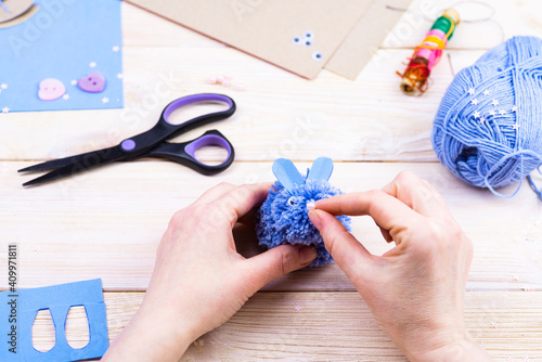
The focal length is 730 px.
Which object is longer along its longest side, the scissors at column 153, row 143 or the thread spool at column 428, row 53?

the scissors

What is the longest measurement of the black scissor blade at column 80, row 166?

9.1 centimeters

Can you tell how far the blue cardstock cutout at column 287, row 173 is from the camera?

56.8 centimeters

gripper aperture needed for the blue pom-pom bunny at column 294, row 207?

6.9 centimeters

